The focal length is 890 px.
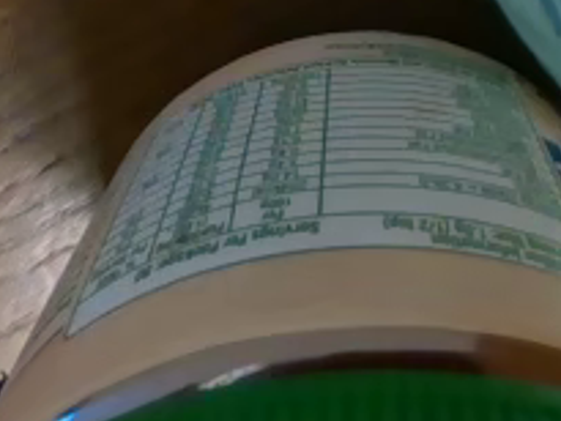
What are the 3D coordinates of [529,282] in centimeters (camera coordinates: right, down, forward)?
(1.7, 0.5, 6.0)

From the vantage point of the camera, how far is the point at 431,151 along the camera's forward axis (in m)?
0.07

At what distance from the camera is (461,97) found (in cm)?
8.3

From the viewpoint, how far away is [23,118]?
0.381 ft

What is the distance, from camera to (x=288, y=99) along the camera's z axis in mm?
84

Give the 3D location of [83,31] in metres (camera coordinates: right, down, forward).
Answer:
(-0.024, -0.022, 0.111)

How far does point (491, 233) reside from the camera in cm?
6.3

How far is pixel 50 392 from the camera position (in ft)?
0.21

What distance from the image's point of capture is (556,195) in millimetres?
72

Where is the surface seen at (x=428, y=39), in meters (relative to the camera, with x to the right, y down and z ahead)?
(0.017, -0.020, 0.101)

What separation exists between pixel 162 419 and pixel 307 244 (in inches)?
0.61

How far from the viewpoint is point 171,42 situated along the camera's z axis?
0.366 ft

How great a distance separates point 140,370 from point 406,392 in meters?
0.02

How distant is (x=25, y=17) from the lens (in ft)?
0.36
